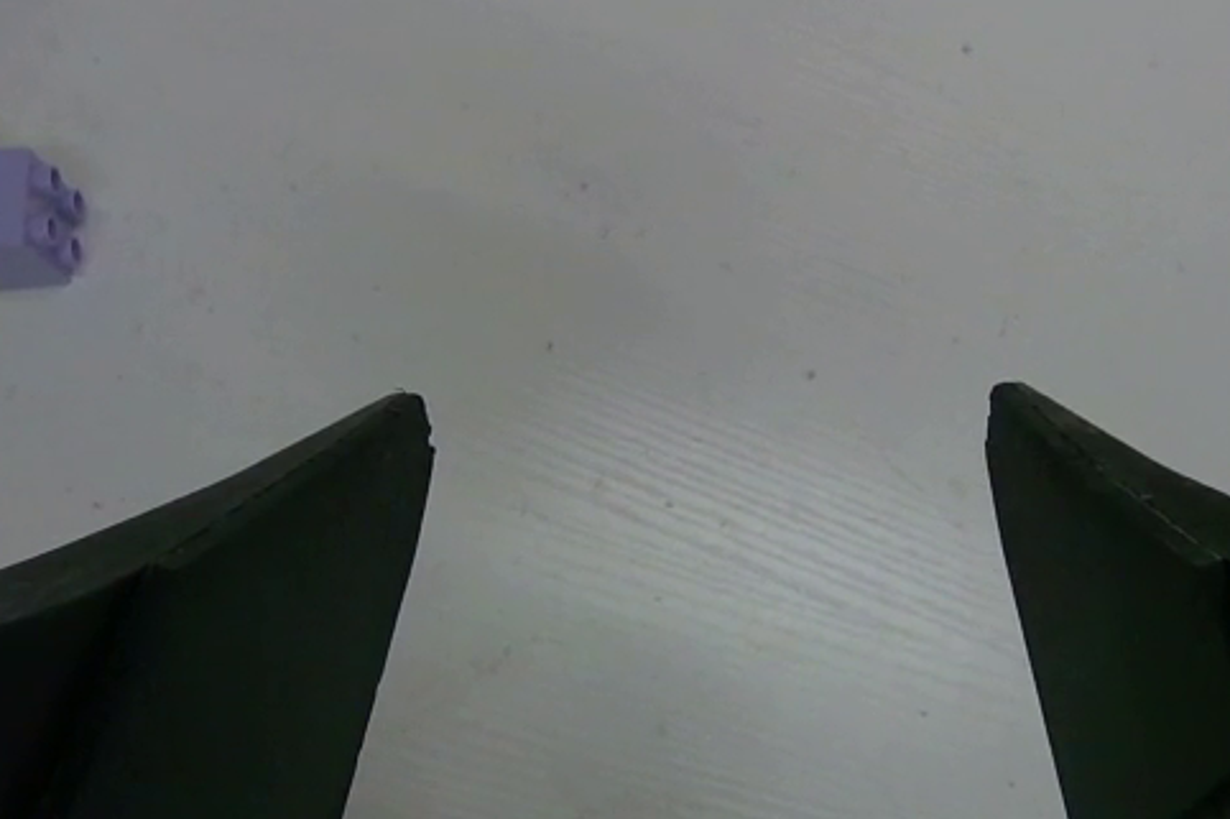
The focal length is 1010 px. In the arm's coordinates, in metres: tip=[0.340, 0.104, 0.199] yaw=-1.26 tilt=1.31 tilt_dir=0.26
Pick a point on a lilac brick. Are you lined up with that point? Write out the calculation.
Lilac brick: at (21, 220)
Where the gripper would land, going straight down: (624, 581)
Offset right in the picture ≈ -0.175 m
Offset up in the picture ≈ 0.089 m
Picture right, in the arm's axes = (cos(yaw), sin(yaw)) = (cos(-1.26), sin(-1.26)) = (0.306, -0.952)
Picture up, in the arm's axes = (-sin(yaw), cos(yaw)) = (0.952, 0.306)
Move = offset right × picture right + offset up × picture up = -0.175 × (0.306, -0.952) + 0.089 × (0.952, 0.306) = (0.031, 0.194) m
New position = tip + move = (0.340, 0.104) + (0.031, 0.194) = (0.371, 0.298) m
Distance to move = √(0.031² + 0.194²) = 0.196 m
Lined up (within 0.02 m)? 0.196 ≥ 0.02, so no
